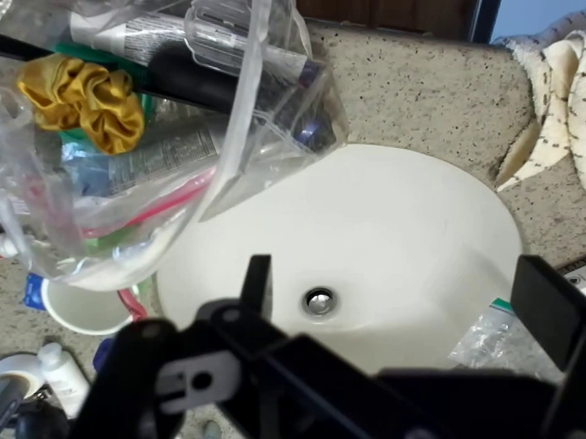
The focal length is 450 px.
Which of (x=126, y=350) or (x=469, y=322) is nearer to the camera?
(x=126, y=350)

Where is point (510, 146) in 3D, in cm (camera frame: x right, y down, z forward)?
(21.4, -7.2, 43.4)

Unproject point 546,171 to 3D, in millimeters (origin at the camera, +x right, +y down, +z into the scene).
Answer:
(258, -49, 448)

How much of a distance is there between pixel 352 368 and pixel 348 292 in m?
0.470

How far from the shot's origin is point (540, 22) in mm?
944

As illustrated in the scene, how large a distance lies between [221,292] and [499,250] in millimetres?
322

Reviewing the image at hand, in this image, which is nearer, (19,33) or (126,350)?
(126,350)

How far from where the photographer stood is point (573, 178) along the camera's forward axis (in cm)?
45.4

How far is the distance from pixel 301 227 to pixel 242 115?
0.276 m

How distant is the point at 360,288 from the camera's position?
1.793 feet

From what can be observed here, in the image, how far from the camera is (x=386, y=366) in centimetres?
60.1

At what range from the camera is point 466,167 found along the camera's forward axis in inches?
17.37

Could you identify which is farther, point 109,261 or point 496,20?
point 496,20

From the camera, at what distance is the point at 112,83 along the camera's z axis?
302 millimetres

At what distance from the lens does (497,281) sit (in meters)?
0.521

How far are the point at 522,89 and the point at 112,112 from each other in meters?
0.355

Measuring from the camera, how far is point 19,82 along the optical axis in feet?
1.012
